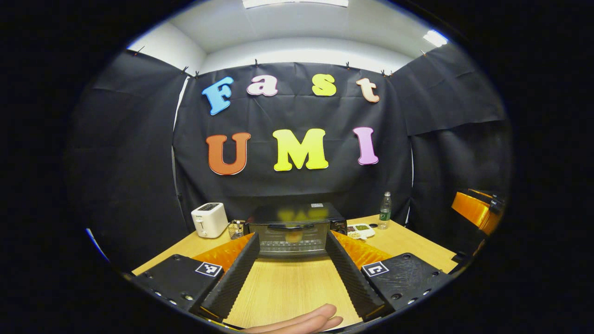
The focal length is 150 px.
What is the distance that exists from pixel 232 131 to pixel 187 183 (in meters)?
0.536

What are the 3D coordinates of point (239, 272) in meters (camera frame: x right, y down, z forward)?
(-0.040, 0.083, 0.076)

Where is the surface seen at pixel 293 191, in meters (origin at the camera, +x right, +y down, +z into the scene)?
(-0.011, 0.154, 0.931)

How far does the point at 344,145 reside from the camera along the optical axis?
95.5 centimetres

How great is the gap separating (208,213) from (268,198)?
41.2 cm

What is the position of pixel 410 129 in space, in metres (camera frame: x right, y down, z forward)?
(0.921, -0.363, 0.868)

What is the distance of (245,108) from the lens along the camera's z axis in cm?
91.3

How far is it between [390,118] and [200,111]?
146.6 cm

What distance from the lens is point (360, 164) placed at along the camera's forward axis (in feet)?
3.100

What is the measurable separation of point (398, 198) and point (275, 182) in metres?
0.901

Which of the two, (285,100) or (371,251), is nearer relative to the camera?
(371,251)

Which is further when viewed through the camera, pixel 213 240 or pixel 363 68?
pixel 363 68

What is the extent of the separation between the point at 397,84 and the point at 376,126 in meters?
0.667

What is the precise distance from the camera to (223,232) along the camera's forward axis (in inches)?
26.00

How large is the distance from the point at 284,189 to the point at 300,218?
463 mm

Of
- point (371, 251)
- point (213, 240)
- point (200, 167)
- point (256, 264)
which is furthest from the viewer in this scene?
point (200, 167)

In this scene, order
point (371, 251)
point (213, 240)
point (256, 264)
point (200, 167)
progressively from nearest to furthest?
point (371, 251) < point (256, 264) < point (213, 240) < point (200, 167)

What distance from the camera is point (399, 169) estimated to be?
34.87 inches

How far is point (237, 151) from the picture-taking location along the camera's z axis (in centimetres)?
90.1

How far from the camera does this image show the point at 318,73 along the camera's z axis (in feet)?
3.106

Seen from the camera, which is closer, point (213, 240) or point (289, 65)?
point (213, 240)

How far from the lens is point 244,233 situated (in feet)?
1.393

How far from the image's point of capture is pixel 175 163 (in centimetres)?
82.1
